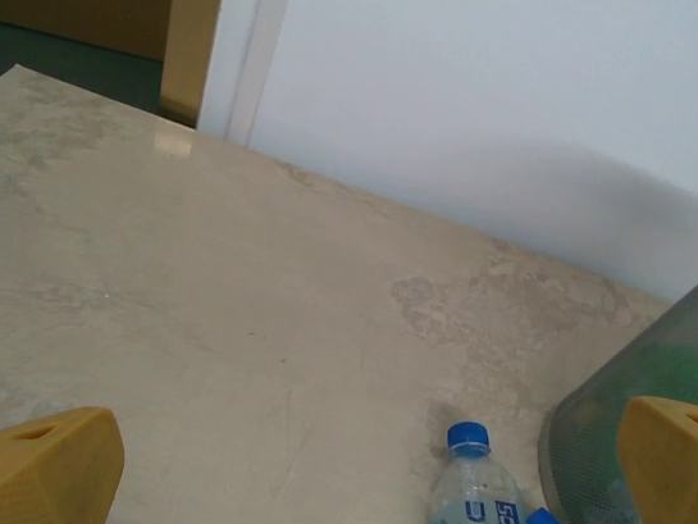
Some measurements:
<question>How far across, left or right, is the bin near x=674, y=388 from the jaws?
A) 21 centimeters left
B) 21 centimeters right</question>
<answer>B</answer>
<question>Distance from the jaw tips to the bin near x=674, y=388 along the approach axis?
A) 19 centimeters
B) 40 centimeters</question>
<answer>A</answer>
<question>What's the forward offset of the blue-capped bottle near x=475, y=509 from the fingertips along the tool axis?
A) 9 centimeters
B) 15 centimeters</question>
<answer>B</answer>
<question>Sideways, where's the blue-capped bottle near x=475, y=509 compared to the fingertips?
A) 7 centimeters left
B) 7 centimeters right</question>
<answer>B</answer>
